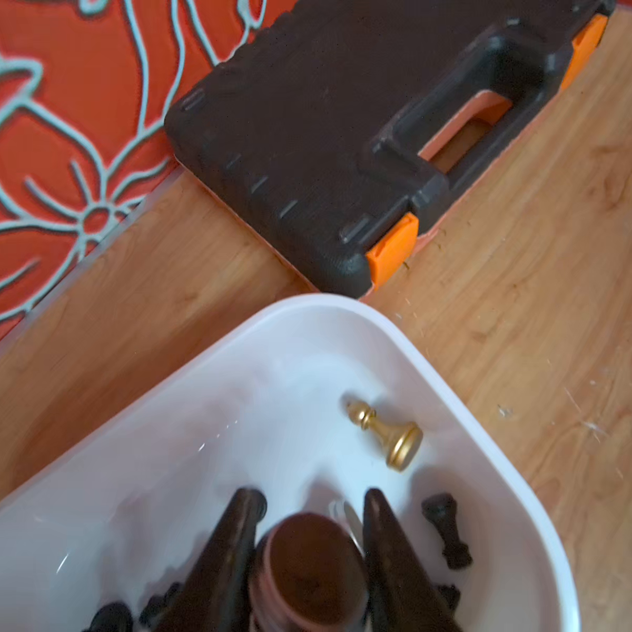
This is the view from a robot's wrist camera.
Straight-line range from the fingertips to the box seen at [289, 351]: 4.0 inches.
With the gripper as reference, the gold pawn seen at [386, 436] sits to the right.
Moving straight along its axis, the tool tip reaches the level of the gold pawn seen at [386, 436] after 2.7 inches.
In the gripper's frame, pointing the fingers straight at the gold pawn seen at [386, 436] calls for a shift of 1.5 inches to the right and 1.9 inches down.
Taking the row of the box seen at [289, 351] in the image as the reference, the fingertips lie below it.
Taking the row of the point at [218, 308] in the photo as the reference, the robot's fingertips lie below it.
